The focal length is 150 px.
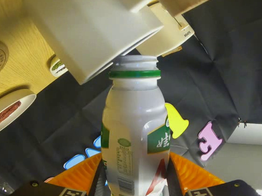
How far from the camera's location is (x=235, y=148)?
169.1 cm

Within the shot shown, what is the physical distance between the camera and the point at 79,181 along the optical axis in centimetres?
8.8

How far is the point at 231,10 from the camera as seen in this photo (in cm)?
63.2

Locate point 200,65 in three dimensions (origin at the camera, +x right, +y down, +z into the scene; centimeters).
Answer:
(54.7, -29.6, 109.4)

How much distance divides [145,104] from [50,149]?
29.29 inches

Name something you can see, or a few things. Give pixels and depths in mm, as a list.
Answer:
- cup (88,17): 72 mm
- bottle (134,138): 95 mm

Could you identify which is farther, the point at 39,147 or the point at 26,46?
the point at 39,147

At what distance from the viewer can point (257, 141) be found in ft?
4.87

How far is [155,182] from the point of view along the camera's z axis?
107 mm

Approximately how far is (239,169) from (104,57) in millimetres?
2237

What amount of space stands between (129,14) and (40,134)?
752mm

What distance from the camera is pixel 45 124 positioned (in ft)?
2.10

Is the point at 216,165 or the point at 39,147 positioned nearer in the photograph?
the point at 39,147

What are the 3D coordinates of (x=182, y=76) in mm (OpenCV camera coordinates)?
(358, -171, 1009)

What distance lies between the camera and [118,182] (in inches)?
4.31

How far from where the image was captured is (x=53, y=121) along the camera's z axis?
65.9 cm

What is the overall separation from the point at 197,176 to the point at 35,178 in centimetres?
88.0
